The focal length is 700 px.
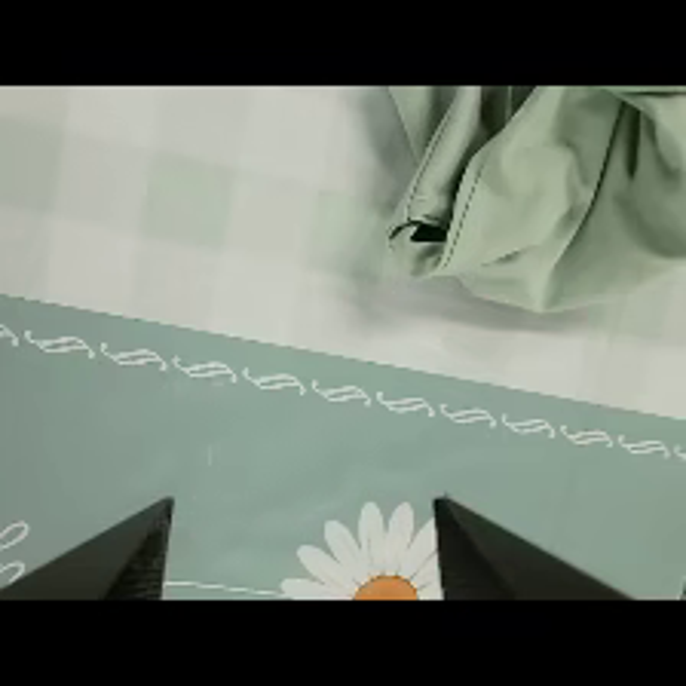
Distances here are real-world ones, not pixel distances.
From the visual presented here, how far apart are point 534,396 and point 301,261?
151 mm

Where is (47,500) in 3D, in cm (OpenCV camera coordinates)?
(-12.9, 6.1, 36.3)

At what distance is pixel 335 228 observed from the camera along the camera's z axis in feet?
1.183

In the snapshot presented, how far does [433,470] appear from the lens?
0.388m

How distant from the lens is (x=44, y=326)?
348 mm

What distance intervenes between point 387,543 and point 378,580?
22mm

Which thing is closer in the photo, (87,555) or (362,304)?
(87,555)

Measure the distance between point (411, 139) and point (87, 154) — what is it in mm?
160

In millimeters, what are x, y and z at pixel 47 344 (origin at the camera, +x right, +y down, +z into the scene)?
(-125, -19, 350)

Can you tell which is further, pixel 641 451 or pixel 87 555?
pixel 641 451

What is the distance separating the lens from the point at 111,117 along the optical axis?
13.22 inches

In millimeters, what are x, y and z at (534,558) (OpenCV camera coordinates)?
(51, 38, 152)

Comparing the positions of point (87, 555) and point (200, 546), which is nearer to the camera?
point (87, 555)

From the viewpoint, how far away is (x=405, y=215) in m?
0.341

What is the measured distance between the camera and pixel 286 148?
1.148 feet

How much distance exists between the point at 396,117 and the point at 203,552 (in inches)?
9.80

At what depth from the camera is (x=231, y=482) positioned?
37.5 cm

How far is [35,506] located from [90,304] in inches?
4.27

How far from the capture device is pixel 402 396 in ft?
1.246

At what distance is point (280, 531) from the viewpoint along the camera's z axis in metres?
0.382

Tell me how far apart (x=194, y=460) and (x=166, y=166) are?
150 millimetres
